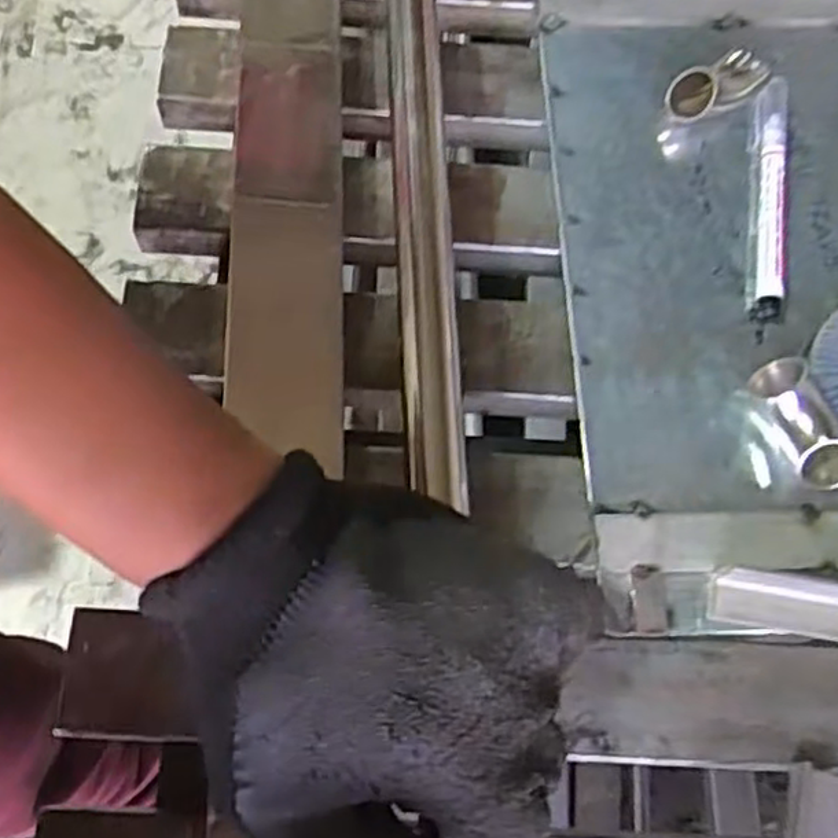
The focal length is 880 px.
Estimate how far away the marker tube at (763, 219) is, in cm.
42.0
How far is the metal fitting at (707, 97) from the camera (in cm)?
42.7
